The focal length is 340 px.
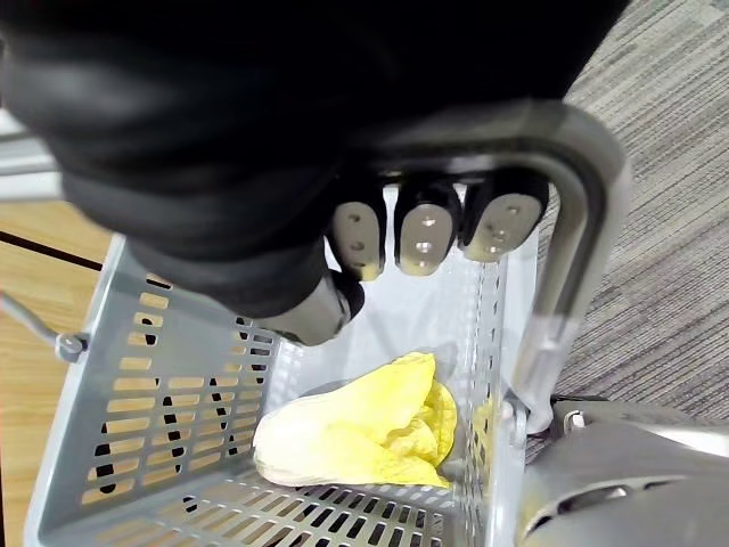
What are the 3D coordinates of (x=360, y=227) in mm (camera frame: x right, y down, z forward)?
(1, -15, 86)

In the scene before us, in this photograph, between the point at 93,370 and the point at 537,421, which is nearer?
the point at 537,421

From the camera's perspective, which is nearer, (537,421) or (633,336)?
(537,421)

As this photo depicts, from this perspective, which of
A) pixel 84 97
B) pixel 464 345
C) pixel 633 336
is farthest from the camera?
pixel 633 336

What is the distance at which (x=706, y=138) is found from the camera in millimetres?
577

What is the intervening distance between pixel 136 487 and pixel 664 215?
81.4 cm

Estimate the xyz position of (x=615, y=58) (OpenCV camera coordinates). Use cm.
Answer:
(51.0, -44.8, 66.6)

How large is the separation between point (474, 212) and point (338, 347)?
30.3 centimetres

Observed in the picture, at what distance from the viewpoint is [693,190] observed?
575 mm

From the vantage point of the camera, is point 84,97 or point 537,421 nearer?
point 84,97

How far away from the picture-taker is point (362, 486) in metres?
0.31

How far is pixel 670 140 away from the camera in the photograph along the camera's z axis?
1.970 feet

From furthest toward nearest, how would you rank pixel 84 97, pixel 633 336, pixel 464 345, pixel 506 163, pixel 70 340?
1. pixel 633 336
2. pixel 464 345
3. pixel 70 340
4. pixel 506 163
5. pixel 84 97

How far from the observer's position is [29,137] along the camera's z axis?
90mm

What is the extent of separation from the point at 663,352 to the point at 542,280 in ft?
2.19

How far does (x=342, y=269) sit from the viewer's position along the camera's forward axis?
10.8cm

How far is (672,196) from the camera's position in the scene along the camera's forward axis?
0.59m

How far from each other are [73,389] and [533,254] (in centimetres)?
27.1

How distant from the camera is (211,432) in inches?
11.97

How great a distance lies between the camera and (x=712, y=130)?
57.6cm

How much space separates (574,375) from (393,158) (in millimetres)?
664

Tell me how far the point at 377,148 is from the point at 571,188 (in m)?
0.04

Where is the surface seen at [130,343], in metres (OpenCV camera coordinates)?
(-0.156, 0.039, 0.238)
